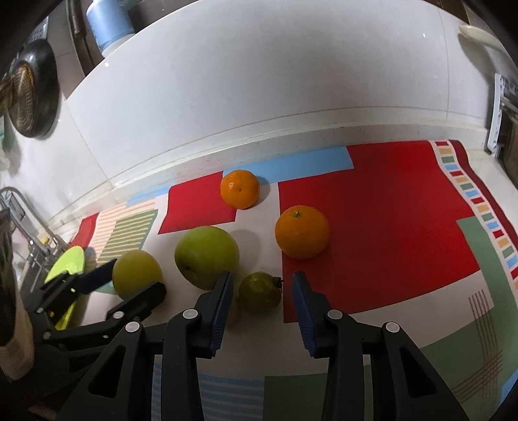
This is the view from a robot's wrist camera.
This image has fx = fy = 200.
Question: In a frame centered on the green apple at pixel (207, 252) with image x pointing right, is the x coordinate of the small orange at pixel (303, 227) positive or negative? Return JSON.
Answer: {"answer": "positive"}

Question: If the photo were rotated 90 degrees counterclockwise, would the small orange at pixel (303, 227) appear below or above the green apple? Return JSON.
Answer: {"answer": "above"}

